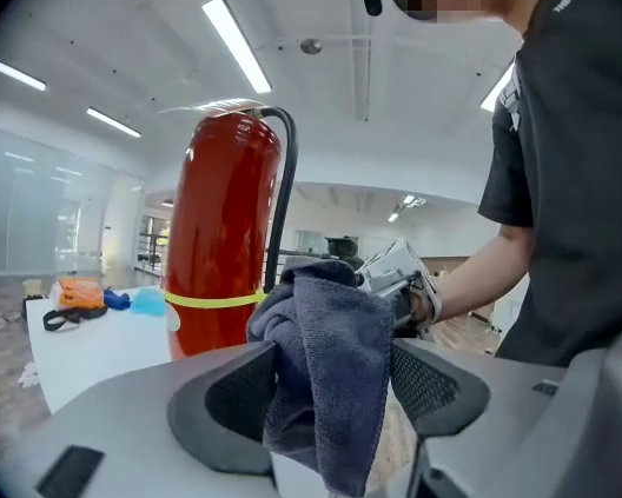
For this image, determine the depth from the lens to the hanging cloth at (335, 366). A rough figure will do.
0.07 m.
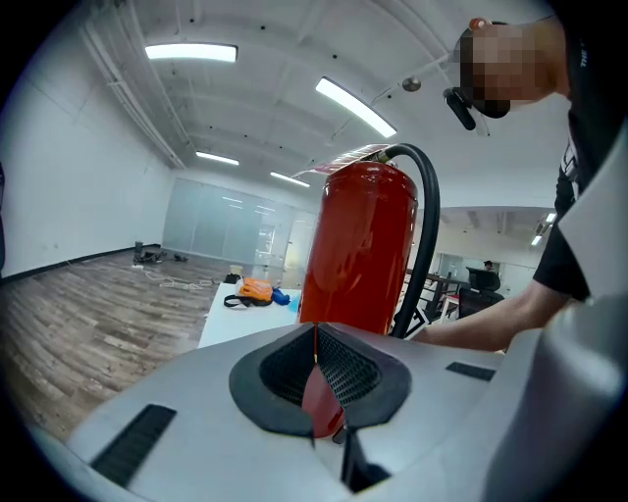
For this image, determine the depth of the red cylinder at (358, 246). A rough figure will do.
0.15 m.
